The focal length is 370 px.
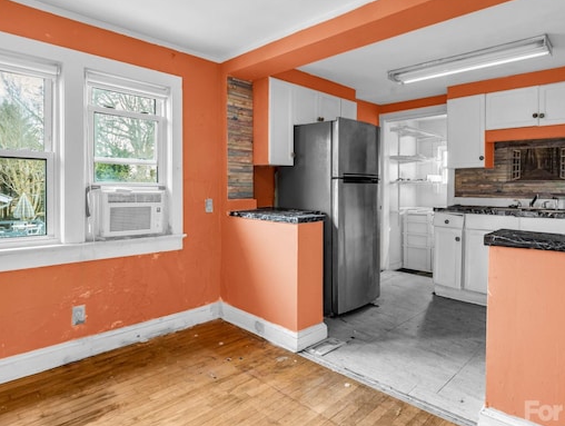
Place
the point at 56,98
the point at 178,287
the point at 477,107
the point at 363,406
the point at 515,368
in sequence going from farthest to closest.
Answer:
the point at 477,107 → the point at 178,287 → the point at 56,98 → the point at 363,406 → the point at 515,368

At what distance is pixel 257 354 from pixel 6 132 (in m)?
2.37

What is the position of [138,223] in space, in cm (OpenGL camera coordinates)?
(-118, -8, -303)

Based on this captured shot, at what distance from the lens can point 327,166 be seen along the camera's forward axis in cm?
348

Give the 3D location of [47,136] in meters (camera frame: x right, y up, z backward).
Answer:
(-1.69, 0.55, -2.63)

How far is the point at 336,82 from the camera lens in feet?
14.1

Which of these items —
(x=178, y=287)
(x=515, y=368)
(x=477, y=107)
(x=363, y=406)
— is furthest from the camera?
(x=477, y=107)

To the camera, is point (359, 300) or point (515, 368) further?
point (359, 300)

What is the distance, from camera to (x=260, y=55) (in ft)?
10.1

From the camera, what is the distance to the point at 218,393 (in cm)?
236

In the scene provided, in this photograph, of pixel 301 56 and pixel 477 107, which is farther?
pixel 477 107

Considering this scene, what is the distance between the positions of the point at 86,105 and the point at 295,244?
6.30 ft

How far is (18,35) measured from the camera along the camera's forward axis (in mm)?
2394

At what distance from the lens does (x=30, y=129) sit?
2.57 m

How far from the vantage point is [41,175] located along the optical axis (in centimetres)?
263

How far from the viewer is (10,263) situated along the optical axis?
2439mm

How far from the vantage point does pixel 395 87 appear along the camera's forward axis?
441 cm

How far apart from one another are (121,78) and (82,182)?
889mm

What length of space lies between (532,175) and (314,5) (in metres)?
3.29

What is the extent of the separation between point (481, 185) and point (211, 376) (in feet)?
12.5

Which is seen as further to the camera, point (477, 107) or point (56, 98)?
point (477, 107)

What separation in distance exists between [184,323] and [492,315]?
2.48 metres

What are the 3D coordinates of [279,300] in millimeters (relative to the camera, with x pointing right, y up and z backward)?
(-23, -725, -3088)
